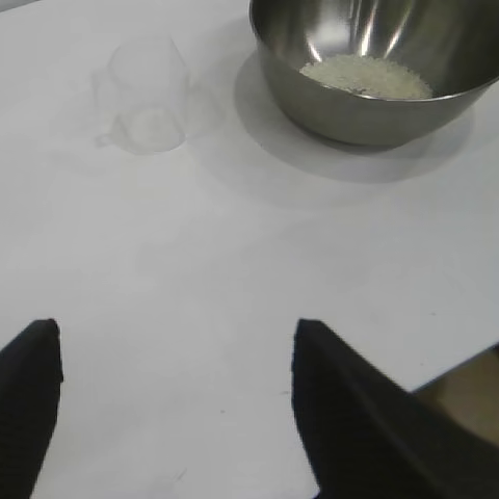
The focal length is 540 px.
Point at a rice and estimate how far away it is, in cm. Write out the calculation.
Position in the image: (366, 76)
Opposite edges: (305, 63), (431, 91)
Size in pixels = sqrt((431 - 305)^2 + (91 - 63)^2) = 129 px
Actual size: about 11.7 cm
Depth = focal length * actual size / size in pixels = 540 * 11.7 / 129 = 49.0 cm
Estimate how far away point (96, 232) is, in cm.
42.1
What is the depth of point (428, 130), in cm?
41.8
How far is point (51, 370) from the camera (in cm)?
11.4
